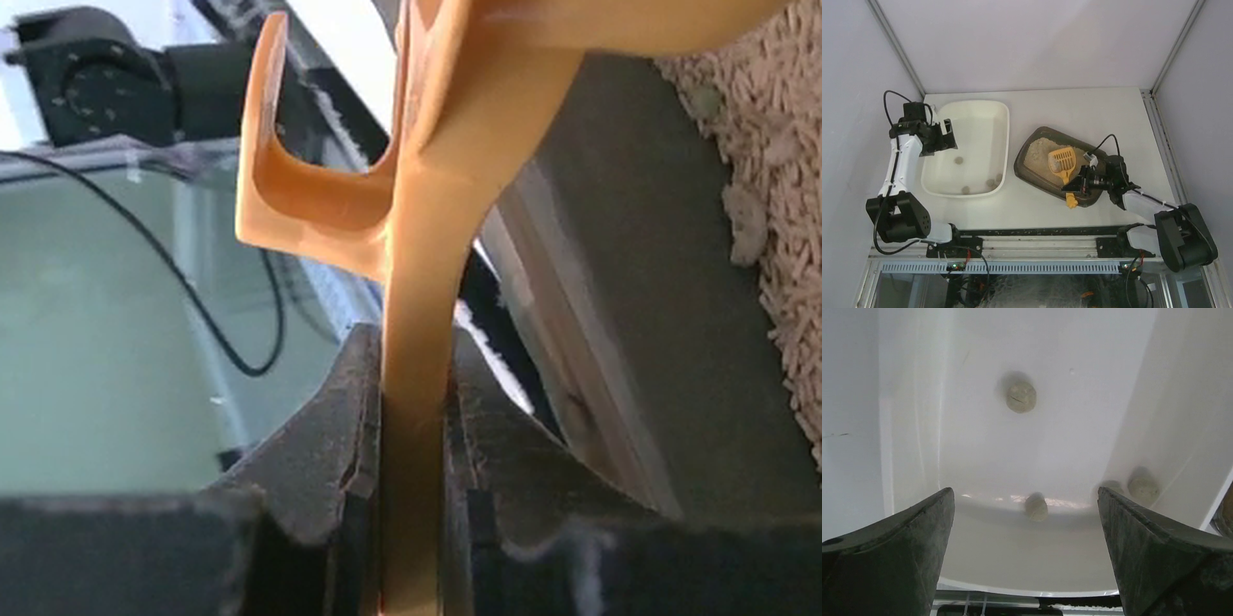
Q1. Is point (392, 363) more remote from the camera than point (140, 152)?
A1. No.

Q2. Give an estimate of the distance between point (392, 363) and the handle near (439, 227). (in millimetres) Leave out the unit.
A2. 20

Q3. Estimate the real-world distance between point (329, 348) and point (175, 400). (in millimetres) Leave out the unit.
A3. 716

